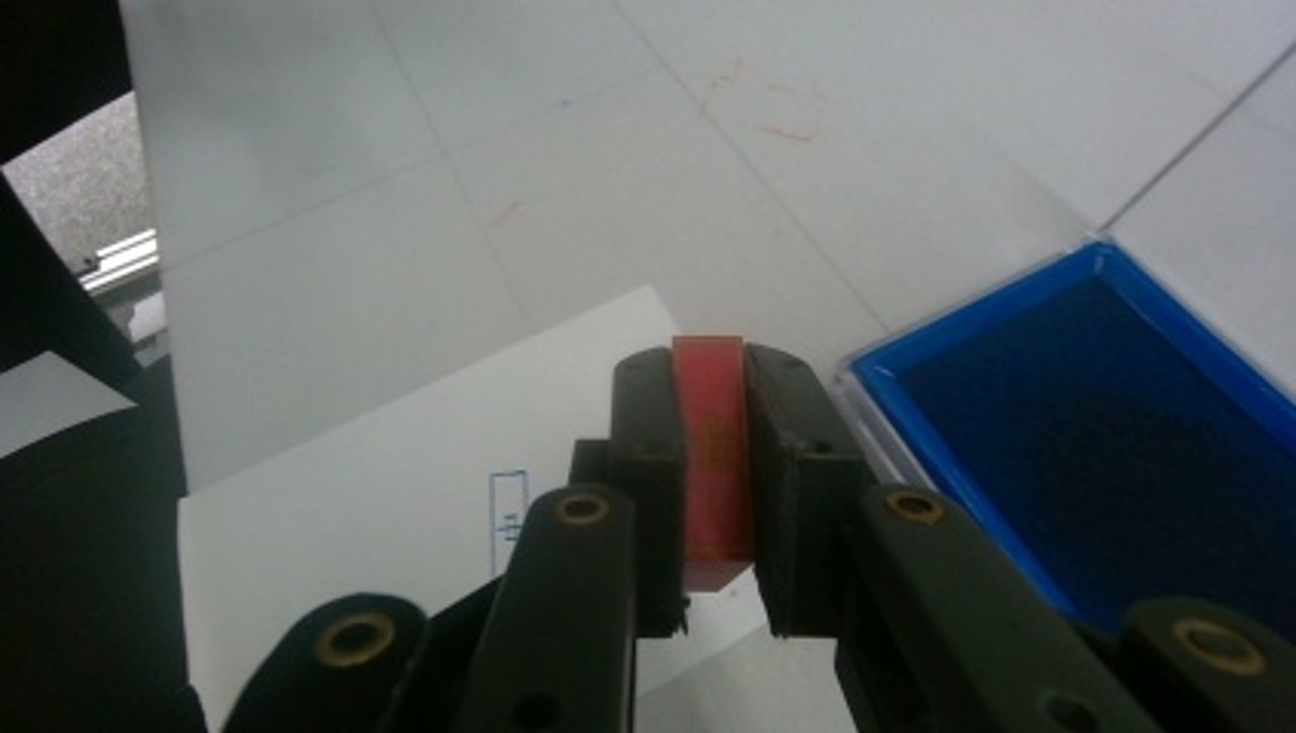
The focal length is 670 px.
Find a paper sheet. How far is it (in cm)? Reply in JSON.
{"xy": [359, 514], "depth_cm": 18.1}
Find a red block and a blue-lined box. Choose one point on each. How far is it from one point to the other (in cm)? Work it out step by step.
Red block: at (707, 383), depth ~ 10.4 cm
Blue-lined box: at (1065, 401), depth ~ 16.1 cm
Offset across the image ~ 9.3 cm
Depth offset = 16.1 - 10.4 = 5.7 cm
Distance = sqrt(offset across the image**2 + depth offset**2) = sqrt(9.3**2 + 5.7**2) = 10.9 cm
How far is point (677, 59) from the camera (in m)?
0.26
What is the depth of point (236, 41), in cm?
29.1
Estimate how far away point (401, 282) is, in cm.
21.8
